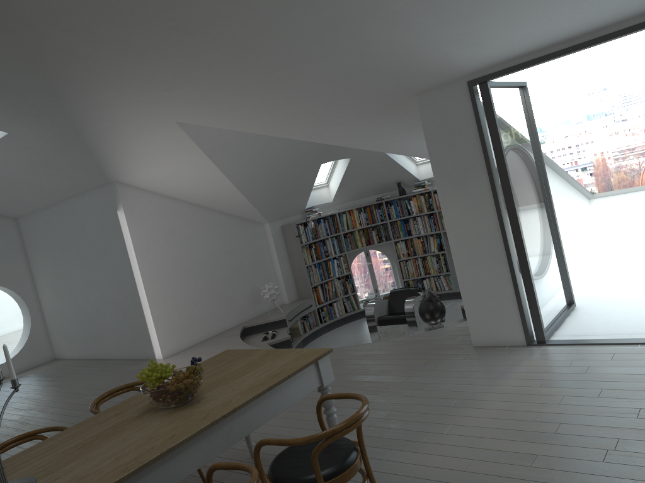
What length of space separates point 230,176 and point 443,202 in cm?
339

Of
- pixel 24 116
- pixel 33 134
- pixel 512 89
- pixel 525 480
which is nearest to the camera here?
pixel 525 480

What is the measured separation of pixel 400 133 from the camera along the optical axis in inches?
238

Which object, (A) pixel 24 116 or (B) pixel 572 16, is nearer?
(B) pixel 572 16

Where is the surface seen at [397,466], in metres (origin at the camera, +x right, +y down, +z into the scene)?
(0.46, 1.51, 3.47)

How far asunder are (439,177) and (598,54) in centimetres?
1768

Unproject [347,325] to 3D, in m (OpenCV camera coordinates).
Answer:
(0.45, 1.84, 10.18)

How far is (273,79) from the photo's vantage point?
5002mm

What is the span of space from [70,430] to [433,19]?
142 inches

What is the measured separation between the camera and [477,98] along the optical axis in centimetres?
488

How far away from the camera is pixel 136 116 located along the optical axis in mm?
5804

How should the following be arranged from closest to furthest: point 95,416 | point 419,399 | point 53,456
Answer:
point 53,456, point 95,416, point 419,399

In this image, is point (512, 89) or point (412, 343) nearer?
point (412, 343)

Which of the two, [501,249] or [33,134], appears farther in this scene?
[33,134]

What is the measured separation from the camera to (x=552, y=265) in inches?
530

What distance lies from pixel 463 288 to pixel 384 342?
4.26 ft

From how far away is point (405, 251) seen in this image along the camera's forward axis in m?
10.4

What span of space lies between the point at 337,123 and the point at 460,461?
11.8 ft

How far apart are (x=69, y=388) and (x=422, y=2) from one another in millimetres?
6704

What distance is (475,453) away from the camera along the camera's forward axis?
341 cm

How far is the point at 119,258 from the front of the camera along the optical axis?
8144 millimetres

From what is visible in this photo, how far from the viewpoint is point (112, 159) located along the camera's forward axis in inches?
276

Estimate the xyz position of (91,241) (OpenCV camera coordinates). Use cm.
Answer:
(-354, 25, 853)
